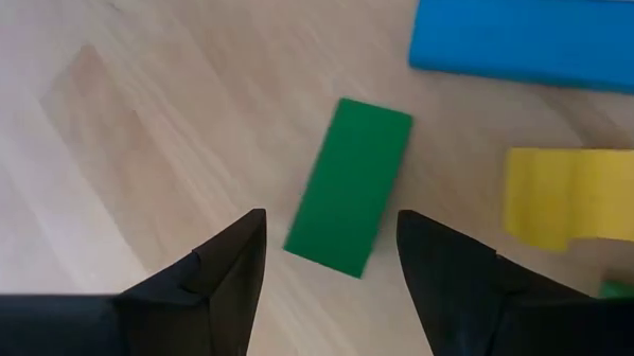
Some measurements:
**Can you tell how far the blue rectangular block at (559,41) is from the camera?
[1] 6.6 cm [2] 10.4 cm**
[2]

**sideways offset the yellow block at (573,187) vs gripper
[1] right: 6.4 cm [2] left: 6.4 cm**
[1]

**Whether the blue rectangular block at (559,41) is to the gripper's right.
[1] Yes [2] No**
[1]

**Vertical misalignment, gripper frame, to the yellow block at (573,187): how much and which way?**
up: 1.9 cm

**What is the depth gap between the gripper fingertips and the green block at (335,227), along the approach direction only?
[1] 1.3 cm [2] 2.4 cm**
[1]

